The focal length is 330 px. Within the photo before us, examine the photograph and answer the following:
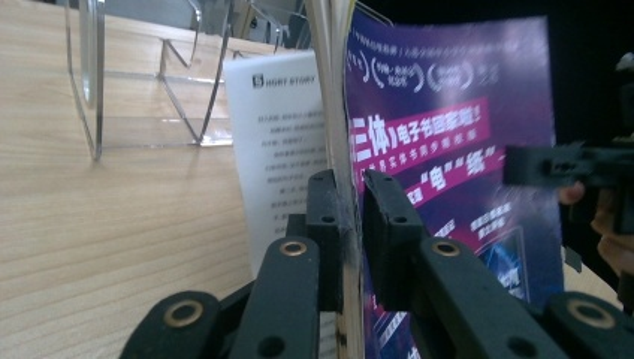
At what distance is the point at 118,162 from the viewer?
0.24 m

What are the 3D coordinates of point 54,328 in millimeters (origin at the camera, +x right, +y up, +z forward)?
(-124, -70, 152)

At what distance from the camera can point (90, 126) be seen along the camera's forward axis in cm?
25.3

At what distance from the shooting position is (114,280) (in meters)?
0.18

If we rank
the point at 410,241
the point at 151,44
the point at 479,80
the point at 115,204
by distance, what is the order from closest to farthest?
1. the point at 410,241
2. the point at 479,80
3. the point at 115,204
4. the point at 151,44

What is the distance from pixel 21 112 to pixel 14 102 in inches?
0.51

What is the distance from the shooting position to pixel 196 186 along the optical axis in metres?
0.25

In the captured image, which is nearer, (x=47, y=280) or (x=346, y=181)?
(x=346, y=181)

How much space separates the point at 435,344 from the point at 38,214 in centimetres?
22.3

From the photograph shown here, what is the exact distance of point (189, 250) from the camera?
209 mm

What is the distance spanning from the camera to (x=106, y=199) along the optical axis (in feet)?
0.69

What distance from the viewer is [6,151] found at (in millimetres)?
207

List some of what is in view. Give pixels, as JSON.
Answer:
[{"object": "white inner page", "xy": [280, 150]}]

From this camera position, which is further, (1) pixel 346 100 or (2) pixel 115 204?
(2) pixel 115 204

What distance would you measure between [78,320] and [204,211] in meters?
0.10

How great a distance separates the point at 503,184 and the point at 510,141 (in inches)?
1.06

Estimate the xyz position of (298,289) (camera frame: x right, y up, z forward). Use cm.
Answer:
(-0.3, -2.0, 5.8)

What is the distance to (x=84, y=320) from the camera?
6.24 inches
